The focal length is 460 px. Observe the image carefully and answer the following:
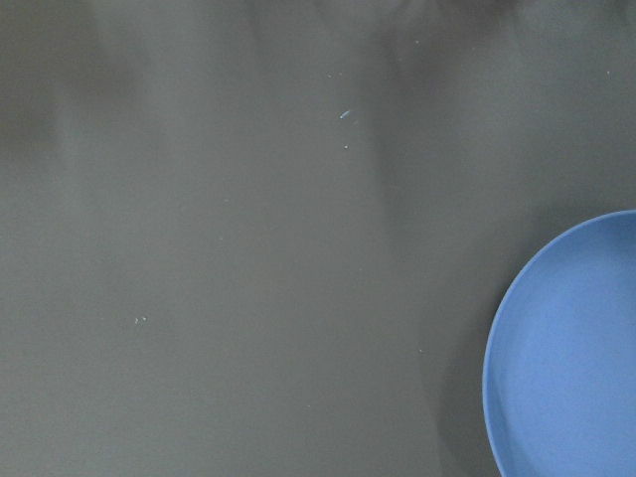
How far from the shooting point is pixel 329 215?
303 mm

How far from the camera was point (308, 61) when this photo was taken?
0.32 m

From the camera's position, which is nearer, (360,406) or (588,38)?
(360,406)

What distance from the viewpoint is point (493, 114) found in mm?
320

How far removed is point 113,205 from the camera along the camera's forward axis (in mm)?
294

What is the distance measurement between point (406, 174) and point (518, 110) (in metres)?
0.09

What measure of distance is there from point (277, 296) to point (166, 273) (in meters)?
0.07

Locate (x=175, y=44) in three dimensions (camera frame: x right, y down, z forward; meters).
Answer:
(-0.096, -0.133, 0.311)

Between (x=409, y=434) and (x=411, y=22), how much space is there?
27.7 centimetres

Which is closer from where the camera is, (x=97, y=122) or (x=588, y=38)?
(x=97, y=122)

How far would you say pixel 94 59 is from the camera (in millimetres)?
306

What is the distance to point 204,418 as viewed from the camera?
282 millimetres

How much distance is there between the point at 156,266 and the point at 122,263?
0.069ft

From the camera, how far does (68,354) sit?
0.923 ft

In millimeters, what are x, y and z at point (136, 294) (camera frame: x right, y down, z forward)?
(-113, 33, 289)

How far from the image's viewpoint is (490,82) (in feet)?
1.06

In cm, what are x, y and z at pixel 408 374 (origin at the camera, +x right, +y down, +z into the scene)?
(5.8, 8.5, 29.4)

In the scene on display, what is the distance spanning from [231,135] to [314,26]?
9.7 cm

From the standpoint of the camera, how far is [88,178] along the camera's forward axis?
0.970ft

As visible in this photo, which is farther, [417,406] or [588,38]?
[588,38]

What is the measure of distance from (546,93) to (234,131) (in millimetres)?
219
